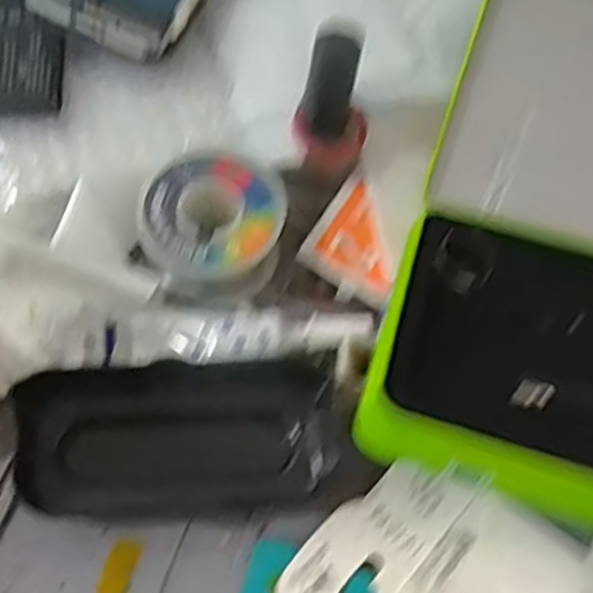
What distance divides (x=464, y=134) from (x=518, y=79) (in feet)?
0.09

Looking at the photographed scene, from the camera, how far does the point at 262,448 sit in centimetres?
26.5

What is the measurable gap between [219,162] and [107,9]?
0.07 metres

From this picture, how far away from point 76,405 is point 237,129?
0.409 feet

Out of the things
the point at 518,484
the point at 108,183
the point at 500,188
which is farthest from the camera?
the point at 500,188

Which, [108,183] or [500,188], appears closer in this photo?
[108,183]

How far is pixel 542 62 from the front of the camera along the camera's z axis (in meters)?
0.32

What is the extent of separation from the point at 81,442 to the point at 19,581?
5.2 cm

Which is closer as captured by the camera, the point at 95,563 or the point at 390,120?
the point at 95,563

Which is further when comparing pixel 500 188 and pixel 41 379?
pixel 500 188

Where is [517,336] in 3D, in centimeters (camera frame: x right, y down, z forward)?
(7.3, 1.5, 26.5)

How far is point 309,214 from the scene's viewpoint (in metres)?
0.31

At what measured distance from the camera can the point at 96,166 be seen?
0.28 m

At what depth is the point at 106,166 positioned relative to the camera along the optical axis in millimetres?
284

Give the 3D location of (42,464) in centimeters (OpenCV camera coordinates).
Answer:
(-8.8, 5.8, 24.3)

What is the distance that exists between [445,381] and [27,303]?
15.0cm

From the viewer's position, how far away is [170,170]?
0.942 ft

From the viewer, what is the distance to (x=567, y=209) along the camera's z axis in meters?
0.31

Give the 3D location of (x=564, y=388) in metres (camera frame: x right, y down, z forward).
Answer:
(0.086, 0.031, 0.256)

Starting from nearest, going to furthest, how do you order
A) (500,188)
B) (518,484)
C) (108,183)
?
(518,484) < (108,183) < (500,188)

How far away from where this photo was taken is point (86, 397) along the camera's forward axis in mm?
252

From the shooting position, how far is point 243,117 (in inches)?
11.94

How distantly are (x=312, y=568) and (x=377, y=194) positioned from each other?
149mm
